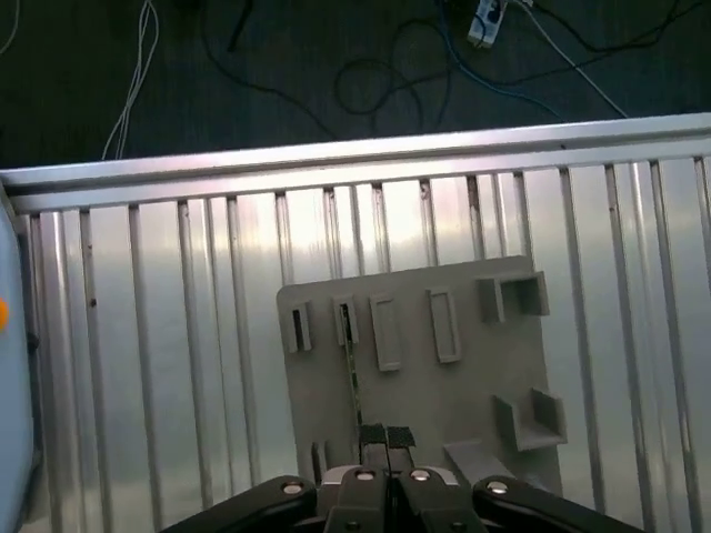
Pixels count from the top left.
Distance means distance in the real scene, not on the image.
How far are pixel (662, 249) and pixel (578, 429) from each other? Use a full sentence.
Measured point to point, pixel (662, 249) and pixel (578, 429) are 169 millimeters apart.
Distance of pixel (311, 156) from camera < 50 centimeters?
yes
